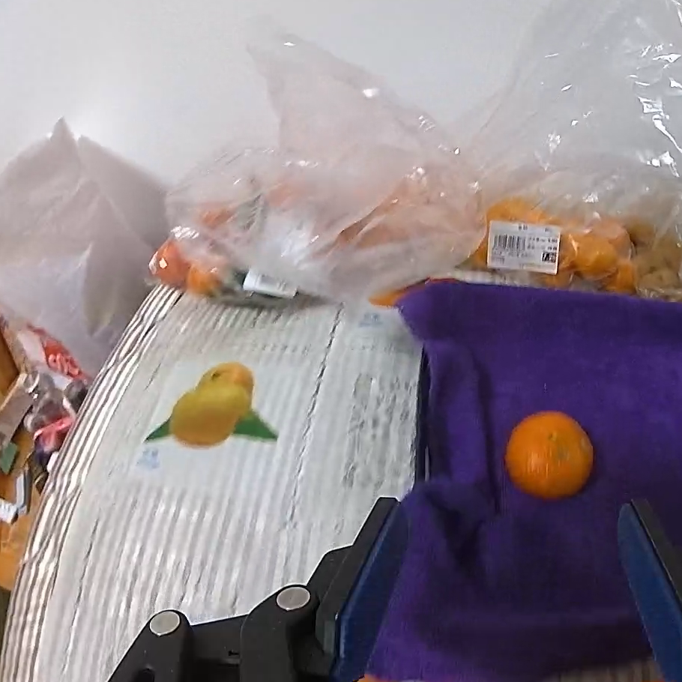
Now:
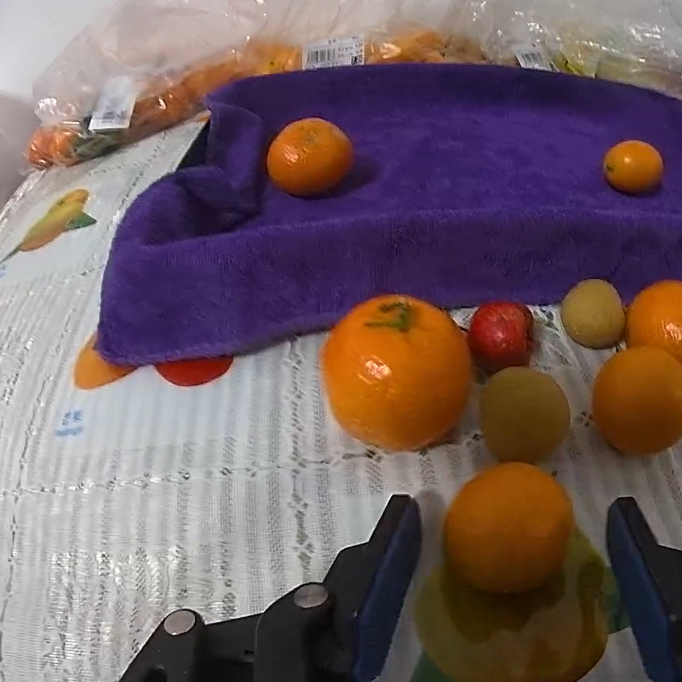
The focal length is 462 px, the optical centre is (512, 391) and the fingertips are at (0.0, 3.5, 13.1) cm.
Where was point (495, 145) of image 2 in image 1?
out of view
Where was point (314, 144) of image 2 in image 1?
[567, 459]
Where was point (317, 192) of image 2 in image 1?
[559, 497]
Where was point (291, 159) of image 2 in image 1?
[535, 465]
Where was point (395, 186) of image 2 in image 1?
[622, 486]
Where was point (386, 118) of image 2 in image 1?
[592, 361]
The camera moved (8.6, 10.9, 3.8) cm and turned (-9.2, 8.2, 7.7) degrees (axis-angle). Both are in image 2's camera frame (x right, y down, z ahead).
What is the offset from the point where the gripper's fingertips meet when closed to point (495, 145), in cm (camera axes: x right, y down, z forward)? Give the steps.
Match in image 1: out of view, so can't triangulate
Depth ≈ 25.4 cm
Right of the camera ≈ -1.0 cm
Down from the camera ≈ -15.0 cm
From the fingertips = (right, down, depth) - fingertips = (-1.0, -15.0, 25.4) - (0.0, 3.5, 13.1) = (-1.0, -18.5, 12.3) cm
Would the fingertips close on that exact spot? no
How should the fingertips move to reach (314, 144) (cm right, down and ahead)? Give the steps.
Match in image 1: (567, 459)
Lens distortion: too large to triangulate
Depth ≈ 17.6 cm
Right of the camera ≈ -9.1 cm
Down from the camera ≈ -11.4 cm
From the fingertips = (right, down, depth) - fingertips = (-9.1, -11.4, 17.6) - (0.0, 3.5, 13.1) = (-9.1, -14.9, 4.5) cm
Would the fingertips close on that exact spot? no
